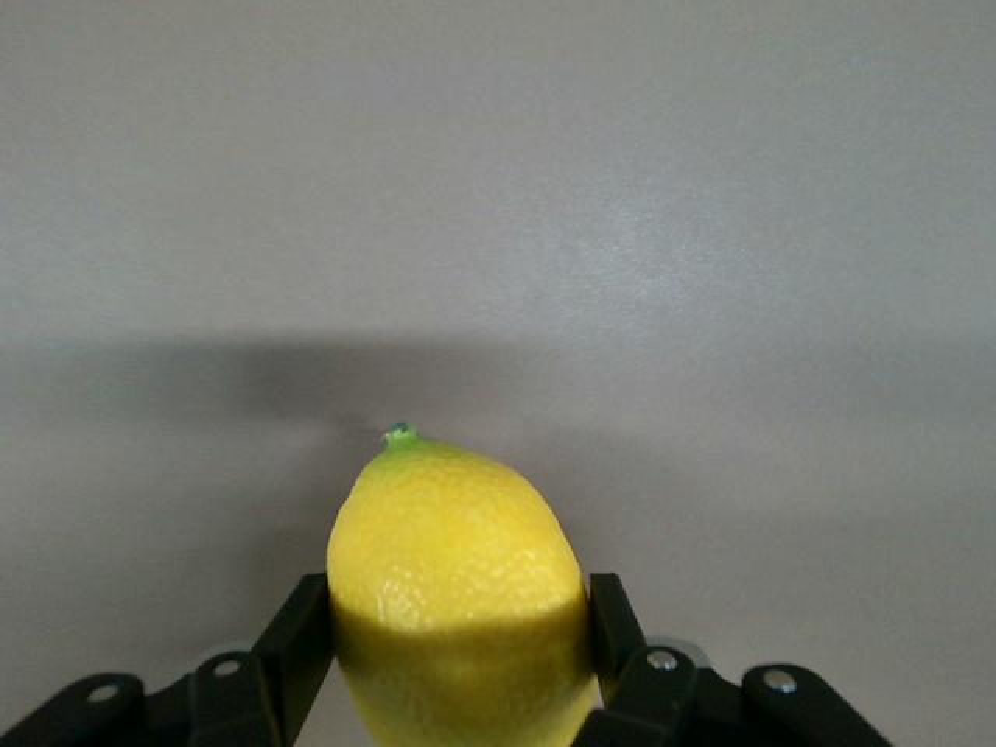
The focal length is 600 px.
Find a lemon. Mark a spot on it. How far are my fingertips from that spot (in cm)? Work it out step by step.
Where the fingertips would meet: at (462, 595), depth ≈ 16.4 cm
Lemon: at (458, 582), depth ≈ 12.9 cm
Forward = object depth - fingertip depth = 12.9 - 16.4 = -3.5 cm
Right of the fingertips ≈ 0.1 cm
Down from the fingertips ≈ -1.5 cm
Straight-line distance = √(forward² + right² + down²) = √((-3.5)² + 0.1² + (-1.5)²) = 3.8 cm
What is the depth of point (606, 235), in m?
0.215
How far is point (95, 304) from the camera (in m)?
0.211
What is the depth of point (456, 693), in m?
0.125
